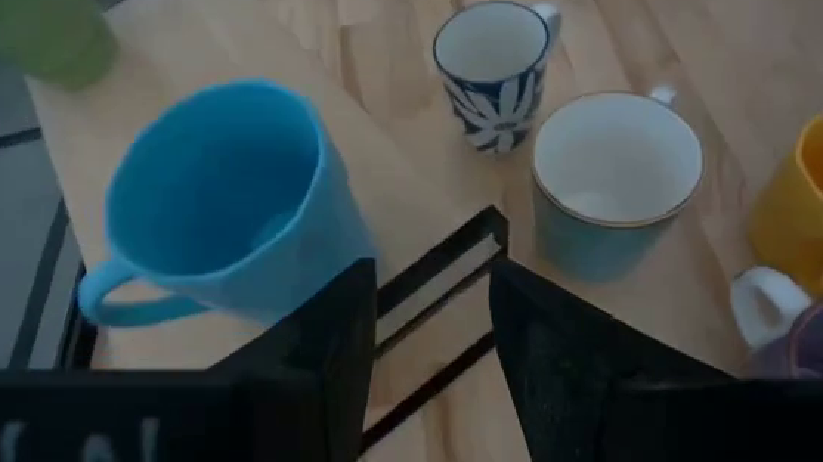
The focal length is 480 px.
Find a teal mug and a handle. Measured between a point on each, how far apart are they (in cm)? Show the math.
Teal mug: at (619, 152), depth ≈ 27.7 cm
Handle: at (764, 285), depth ≈ 25.8 cm
Difference in the image plane ≈ 10.2 cm
Depth difference = 27.7 − 25.8 = 1.9 cm
Straight-line distance = √(difference in the image plane² + depth difference²) = √(10.2² + 1.9²) = 10.4 cm
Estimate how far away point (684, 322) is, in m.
0.329
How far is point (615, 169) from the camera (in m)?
0.273
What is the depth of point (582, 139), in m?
0.286
